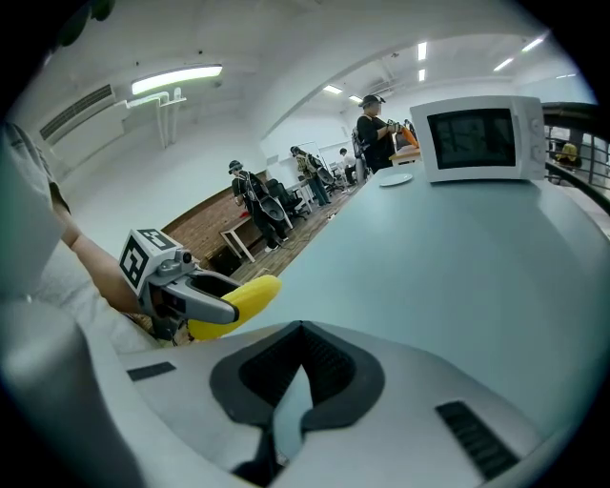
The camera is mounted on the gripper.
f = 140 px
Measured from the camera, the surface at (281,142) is 3.312 m away.
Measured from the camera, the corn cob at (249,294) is 0.178 m away.
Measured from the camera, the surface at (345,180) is 4.056 m away.
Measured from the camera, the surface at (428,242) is 0.211 m away.
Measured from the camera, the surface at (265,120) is 2.391 m away.
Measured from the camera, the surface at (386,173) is 0.679 m away.
